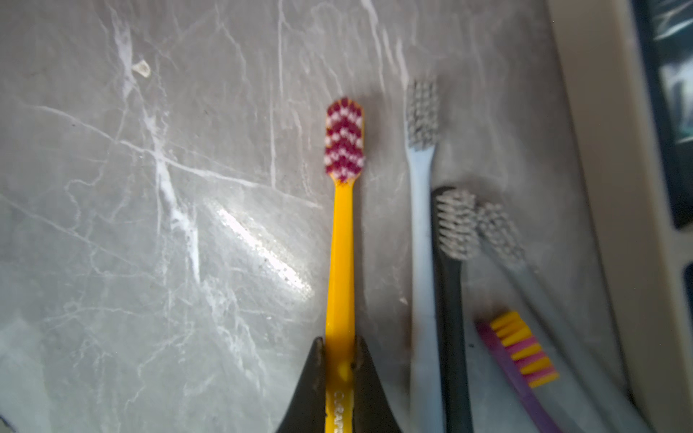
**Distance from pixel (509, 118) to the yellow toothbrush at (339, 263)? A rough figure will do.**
I'd say 7 cm.

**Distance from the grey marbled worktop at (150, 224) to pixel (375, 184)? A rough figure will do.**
I'd say 10 cm.

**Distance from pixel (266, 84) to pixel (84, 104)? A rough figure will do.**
I'd say 8 cm.

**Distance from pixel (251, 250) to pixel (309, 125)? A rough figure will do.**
I'd say 5 cm.

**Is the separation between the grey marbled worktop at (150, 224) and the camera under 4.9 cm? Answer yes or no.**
no

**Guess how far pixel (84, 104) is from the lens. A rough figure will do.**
It's about 10 cm away.

